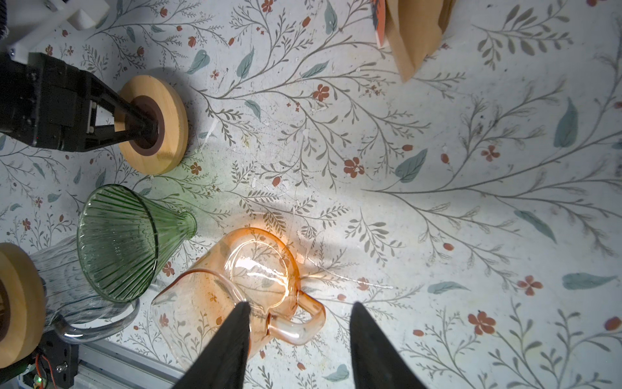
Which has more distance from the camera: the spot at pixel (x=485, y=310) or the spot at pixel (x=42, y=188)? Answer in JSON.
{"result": "spot at pixel (x=42, y=188)"}
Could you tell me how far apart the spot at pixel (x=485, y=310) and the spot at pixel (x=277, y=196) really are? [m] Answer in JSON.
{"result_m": 0.205}
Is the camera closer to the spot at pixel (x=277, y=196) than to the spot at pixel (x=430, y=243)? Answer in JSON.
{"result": false}
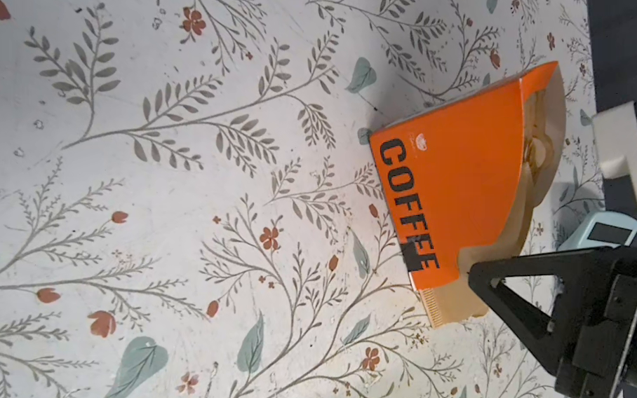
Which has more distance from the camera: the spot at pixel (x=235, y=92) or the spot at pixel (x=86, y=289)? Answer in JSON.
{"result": "spot at pixel (x=235, y=92)"}
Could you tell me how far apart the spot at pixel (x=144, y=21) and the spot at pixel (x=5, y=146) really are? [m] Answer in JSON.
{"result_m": 0.088}
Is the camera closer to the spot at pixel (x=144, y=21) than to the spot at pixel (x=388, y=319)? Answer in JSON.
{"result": true}
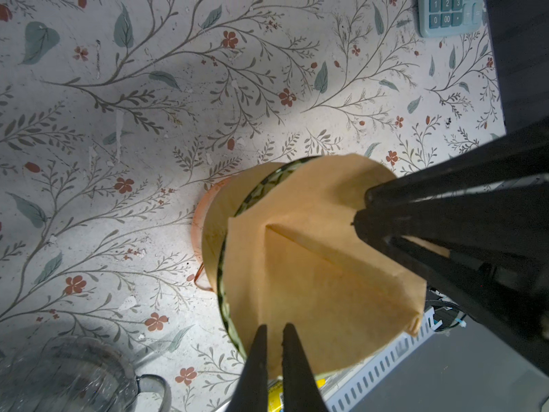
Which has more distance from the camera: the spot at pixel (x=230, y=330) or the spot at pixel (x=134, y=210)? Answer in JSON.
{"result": "spot at pixel (x=134, y=210)"}
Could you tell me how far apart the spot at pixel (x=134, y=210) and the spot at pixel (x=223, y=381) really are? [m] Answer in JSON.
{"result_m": 0.192}
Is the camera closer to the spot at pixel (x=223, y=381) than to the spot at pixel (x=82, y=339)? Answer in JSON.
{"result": false}
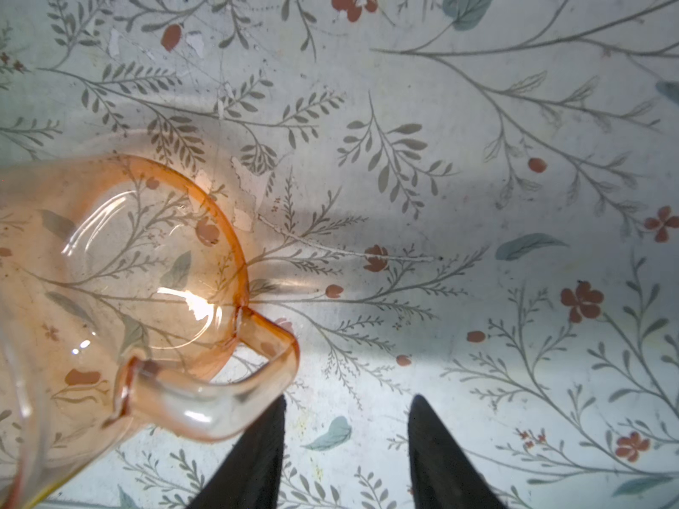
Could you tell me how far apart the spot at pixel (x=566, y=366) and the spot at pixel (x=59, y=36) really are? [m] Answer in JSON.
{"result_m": 0.273}
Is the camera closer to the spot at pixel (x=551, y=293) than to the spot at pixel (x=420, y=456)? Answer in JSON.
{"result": false}
